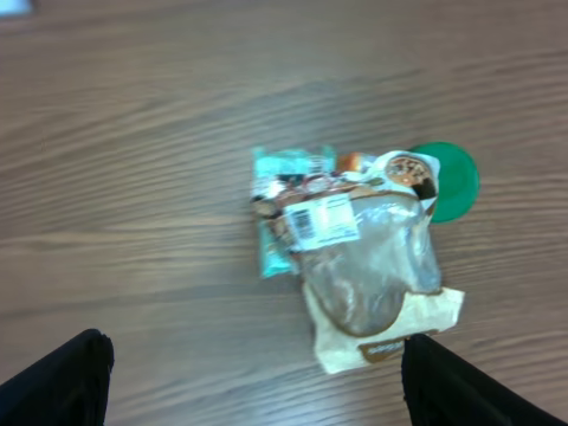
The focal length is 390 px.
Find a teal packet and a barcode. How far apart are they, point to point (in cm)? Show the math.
Teal packet: at (290, 161), depth ≈ 36.6 cm
Barcode: at (301, 217), depth ≈ 29.5 cm
Offset in the image plane ≈ 5.2 cm
Depth offset = 36.6 − 29.5 = 7.1 cm
Distance = √(offset in the image plane² + depth offset²) = √(5.2² + 7.1²) = 8.8 cm
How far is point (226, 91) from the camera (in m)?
0.388
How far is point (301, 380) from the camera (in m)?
0.391
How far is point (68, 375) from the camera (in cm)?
7.3
